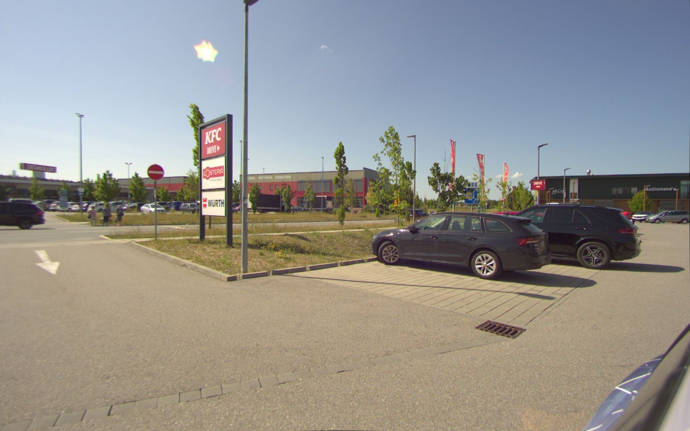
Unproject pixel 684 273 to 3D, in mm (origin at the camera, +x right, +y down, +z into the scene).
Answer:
(8633, 1499, 8938)

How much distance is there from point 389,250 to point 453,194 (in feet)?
46.9

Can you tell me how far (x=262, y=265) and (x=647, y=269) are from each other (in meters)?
10.2

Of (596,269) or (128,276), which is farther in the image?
(596,269)

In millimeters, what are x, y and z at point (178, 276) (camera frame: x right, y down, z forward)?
(-3443, 1317, 7568)

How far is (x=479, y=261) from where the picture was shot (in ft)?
26.8

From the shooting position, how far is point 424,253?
9.05m

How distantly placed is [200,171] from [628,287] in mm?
13369

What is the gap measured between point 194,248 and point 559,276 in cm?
1064

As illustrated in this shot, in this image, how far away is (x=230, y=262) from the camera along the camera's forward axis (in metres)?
9.20

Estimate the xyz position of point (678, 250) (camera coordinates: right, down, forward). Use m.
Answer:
(13.66, 1.53, 14.40)

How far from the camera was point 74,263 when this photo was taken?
885 cm

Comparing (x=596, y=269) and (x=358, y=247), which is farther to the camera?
(x=358, y=247)

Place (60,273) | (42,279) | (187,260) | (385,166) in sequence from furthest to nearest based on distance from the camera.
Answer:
1. (385,166)
2. (187,260)
3. (60,273)
4. (42,279)

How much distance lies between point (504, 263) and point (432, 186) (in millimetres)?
14793

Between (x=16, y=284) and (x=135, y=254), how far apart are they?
419 centimetres

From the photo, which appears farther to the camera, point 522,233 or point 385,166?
point 385,166

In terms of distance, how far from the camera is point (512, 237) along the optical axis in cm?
773

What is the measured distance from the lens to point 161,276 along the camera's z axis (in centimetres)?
743

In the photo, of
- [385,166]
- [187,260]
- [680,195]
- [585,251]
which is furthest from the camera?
[680,195]

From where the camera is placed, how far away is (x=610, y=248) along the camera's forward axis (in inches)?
383

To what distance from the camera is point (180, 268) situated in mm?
8417

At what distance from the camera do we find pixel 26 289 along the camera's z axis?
20.1 feet
